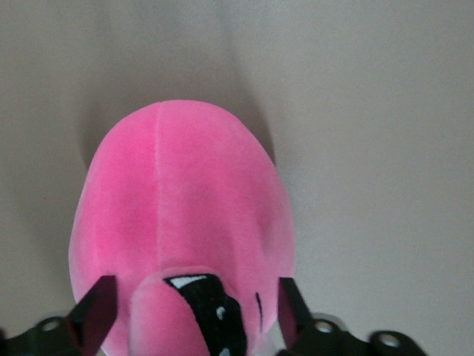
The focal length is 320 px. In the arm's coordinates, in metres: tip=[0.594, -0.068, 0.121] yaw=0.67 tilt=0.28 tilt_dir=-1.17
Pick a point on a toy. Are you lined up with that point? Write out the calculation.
Toy: at (200, 309)
Going straight down, the gripper lands at: (215, 204)
Offset right in the image ≈ 0.006 m (measured in the arm's xy plane; from this camera angle, the point appears left of the landing spot)
Offset up in the image ≈ 0.023 m (measured in the arm's xy plane; from this camera angle, the point appears below the landing spot)
Image right, in the arm's axes = (cos(yaw), sin(yaw)) = (cos(0.67), sin(0.67)) = (0.784, 0.621)
Image up, in the arm's axes = (-sin(yaw), cos(yaw)) = (-0.621, 0.784)
Move = offset right · image right + offset up · image up = 0.006 · (0.784, 0.621) + 0.023 · (-0.621, 0.784) = (-0.010, 0.022) m
Goal = tip + move = (0.594, -0.068) + (-0.010, 0.022) = (0.584, -0.046) m
Distance to move = √((-0.010)² + 0.022²) = 0.024 m
Lined up (within 0.02 m)? 0.024 ≥ 0.02, so no
